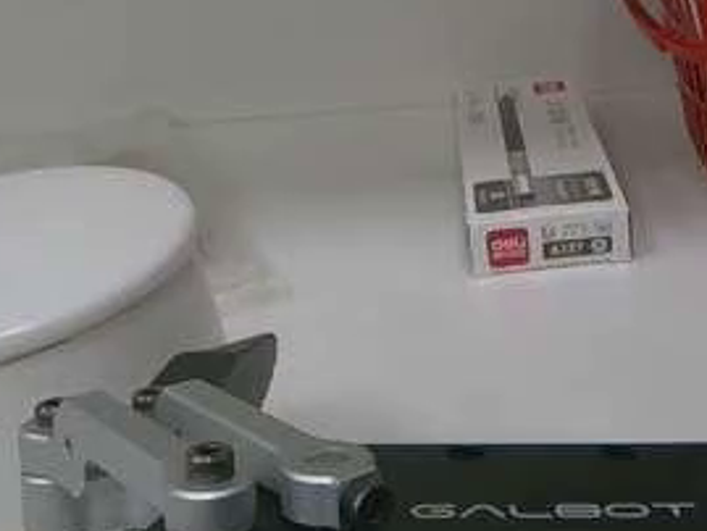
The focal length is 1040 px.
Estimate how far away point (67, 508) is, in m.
0.16
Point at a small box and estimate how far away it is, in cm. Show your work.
Position in the image: (542, 187)
Endpoints: (464, 181), (610, 167)
Span in the image = √((610 - 464)² + (181 - 167)²) = 147 px
Real span ≈ 5.6 cm
Depth = focal length × real span / span in the image = 1040 × 5.6 / 147 = 39.6 cm
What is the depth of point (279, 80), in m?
0.54
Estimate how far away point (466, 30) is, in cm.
52.8
